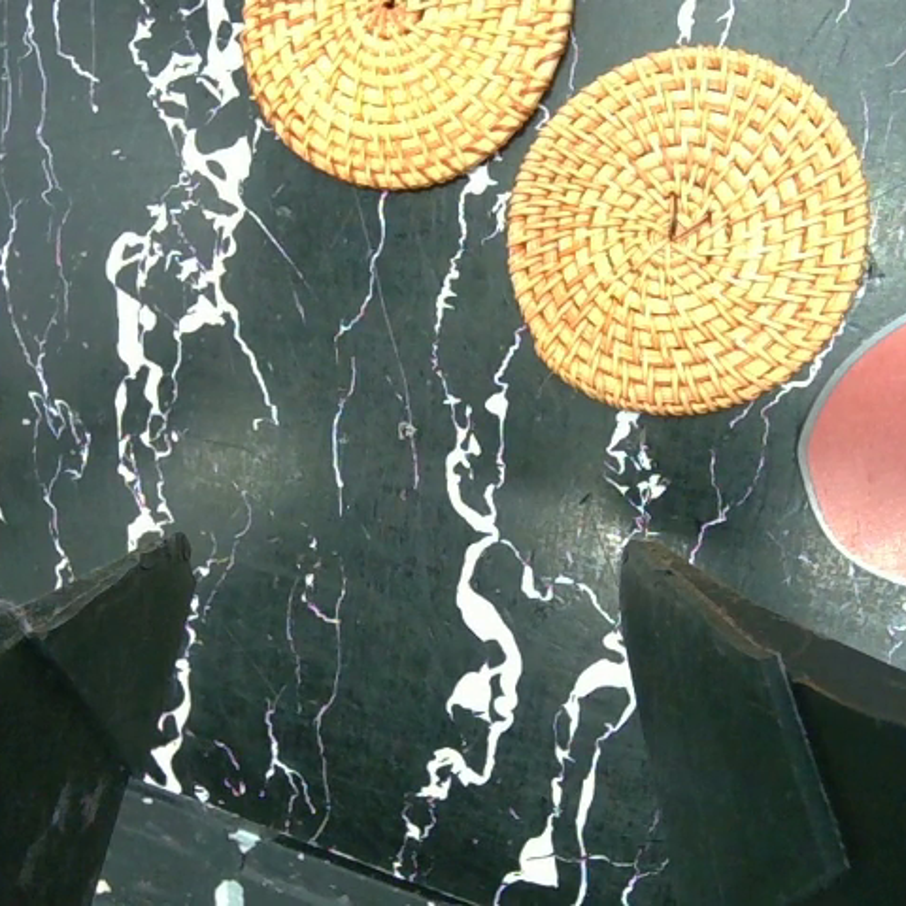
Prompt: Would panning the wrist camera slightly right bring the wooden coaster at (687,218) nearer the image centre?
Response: yes

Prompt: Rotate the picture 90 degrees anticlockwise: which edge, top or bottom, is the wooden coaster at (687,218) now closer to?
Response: top

